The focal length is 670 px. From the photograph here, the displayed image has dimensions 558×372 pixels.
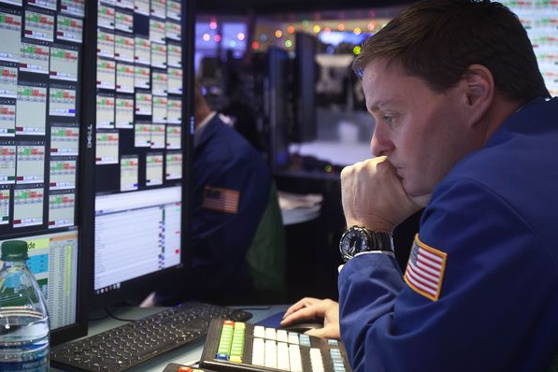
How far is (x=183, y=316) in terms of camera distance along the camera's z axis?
1.60m

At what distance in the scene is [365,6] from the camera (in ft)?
24.2

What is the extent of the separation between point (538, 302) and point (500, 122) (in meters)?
0.38

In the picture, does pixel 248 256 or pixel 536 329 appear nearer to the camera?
pixel 536 329

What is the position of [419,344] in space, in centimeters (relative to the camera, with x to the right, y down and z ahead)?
(18, 20, 86)

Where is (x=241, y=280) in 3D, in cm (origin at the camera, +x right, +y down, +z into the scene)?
(-14, 34, 243)

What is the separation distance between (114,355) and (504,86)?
87 centimetres

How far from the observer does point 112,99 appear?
1.60 meters

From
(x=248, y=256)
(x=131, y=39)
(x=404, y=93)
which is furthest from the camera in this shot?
(x=248, y=256)

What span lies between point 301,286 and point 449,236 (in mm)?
3034

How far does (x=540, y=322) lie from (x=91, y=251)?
0.92 meters

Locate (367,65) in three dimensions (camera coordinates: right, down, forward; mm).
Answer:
(156, -210, 1188)

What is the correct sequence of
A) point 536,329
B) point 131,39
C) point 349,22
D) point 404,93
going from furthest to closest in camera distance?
point 349,22, point 131,39, point 404,93, point 536,329

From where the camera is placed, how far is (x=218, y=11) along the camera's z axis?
7955mm

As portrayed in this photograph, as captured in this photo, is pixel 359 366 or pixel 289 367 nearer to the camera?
pixel 359 366

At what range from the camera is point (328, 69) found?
22.9ft

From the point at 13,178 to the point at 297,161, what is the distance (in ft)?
13.3

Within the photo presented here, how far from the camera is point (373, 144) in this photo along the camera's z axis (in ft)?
4.02

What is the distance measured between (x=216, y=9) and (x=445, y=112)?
715 centimetres

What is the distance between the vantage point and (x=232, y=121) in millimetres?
4848

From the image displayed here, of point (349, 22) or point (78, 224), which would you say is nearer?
point (78, 224)

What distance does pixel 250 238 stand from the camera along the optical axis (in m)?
2.40

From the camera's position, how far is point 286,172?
4675 millimetres
